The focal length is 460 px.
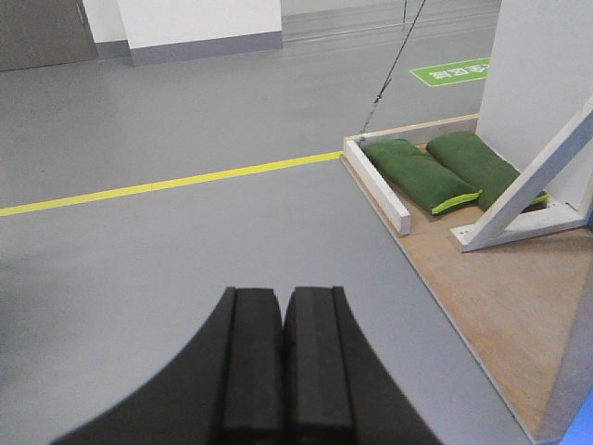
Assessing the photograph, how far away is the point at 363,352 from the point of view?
0.357 feet

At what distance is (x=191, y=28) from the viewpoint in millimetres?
2888

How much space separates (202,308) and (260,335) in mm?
1218

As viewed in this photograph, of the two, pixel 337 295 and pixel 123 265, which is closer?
pixel 337 295

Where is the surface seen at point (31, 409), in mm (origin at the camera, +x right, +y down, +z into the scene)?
(-588, 483, 1073)

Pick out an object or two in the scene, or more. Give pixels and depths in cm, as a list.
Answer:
- white kerb (375, 186): 157.8 cm

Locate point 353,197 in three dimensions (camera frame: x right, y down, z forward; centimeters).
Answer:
(24.9, -1.5, 165.6)

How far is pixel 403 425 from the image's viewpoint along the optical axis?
0.088 meters

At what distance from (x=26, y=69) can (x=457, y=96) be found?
2.682 meters

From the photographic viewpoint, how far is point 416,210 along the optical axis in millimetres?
1535

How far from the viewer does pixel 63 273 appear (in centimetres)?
143.9

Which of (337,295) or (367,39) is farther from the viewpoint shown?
(367,39)

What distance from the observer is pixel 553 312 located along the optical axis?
1.170m

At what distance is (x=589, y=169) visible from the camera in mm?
1356

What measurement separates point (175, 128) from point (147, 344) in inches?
49.54

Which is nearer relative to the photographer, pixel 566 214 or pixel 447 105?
pixel 566 214

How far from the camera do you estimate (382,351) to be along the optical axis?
1127 millimetres

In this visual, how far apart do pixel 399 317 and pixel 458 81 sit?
1.685 m
